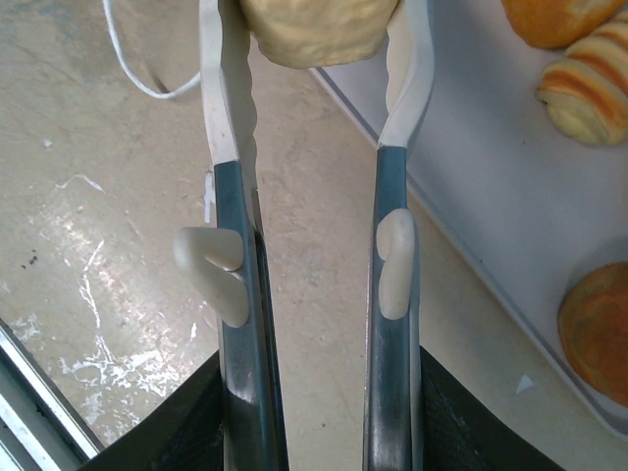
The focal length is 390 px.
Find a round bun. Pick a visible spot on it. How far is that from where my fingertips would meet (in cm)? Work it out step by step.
Where the fingertips would meet: at (320, 364), depth ~ 9.6 cm
Round bun: at (594, 309), depth ~ 22.6 cm
Ahead = object depth - fingertip depth = 22.6 - 9.6 = 13.0 cm
Right of the fingertips ~ 16.5 cm
Down from the fingertips ~ 1.3 cm
Total distance = sqrt(ahead**2 + right**2 + down**2) = sqrt(13.0**2 + 16.5**2 + 1.3**2) = 21.0 cm
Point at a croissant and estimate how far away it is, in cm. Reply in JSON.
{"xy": [583, 87], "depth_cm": 22.8}
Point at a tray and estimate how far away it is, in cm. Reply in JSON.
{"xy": [528, 201], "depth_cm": 25.6}
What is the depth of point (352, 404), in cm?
24.6
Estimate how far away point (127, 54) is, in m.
0.253
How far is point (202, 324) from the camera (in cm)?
24.5
